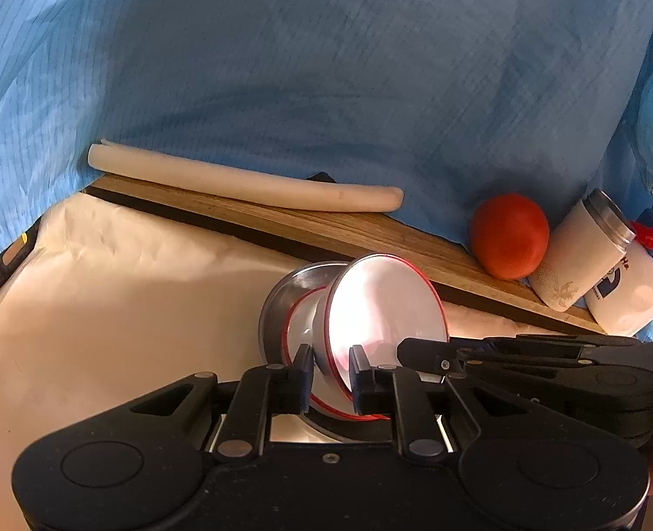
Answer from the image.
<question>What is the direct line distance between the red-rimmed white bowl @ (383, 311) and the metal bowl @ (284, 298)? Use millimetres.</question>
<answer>approx. 57 mm</answer>
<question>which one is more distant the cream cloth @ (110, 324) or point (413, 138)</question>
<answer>point (413, 138)</answer>
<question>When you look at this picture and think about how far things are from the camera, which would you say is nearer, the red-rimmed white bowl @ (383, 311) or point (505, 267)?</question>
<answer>the red-rimmed white bowl @ (383, 311)</answer>
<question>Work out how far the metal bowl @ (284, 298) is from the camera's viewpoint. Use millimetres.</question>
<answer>approx. 187 mm</answer>
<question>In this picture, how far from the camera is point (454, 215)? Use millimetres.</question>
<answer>approx. 263 mm</answer>
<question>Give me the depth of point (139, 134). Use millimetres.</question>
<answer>approx. 200 mm</answer>
